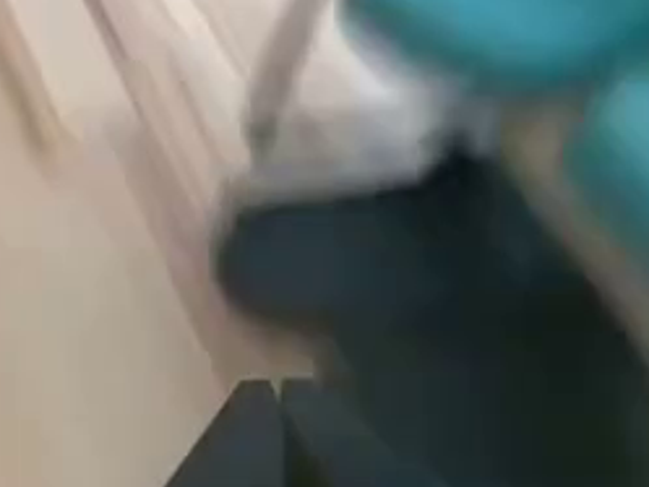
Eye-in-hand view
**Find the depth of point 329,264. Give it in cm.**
38.7 cm

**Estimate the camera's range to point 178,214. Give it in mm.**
373 mm

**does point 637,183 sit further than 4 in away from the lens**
yep

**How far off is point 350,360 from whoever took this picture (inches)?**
14.2 in

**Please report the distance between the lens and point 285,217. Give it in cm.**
39.4 cm

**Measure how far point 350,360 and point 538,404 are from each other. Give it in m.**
0.088 m

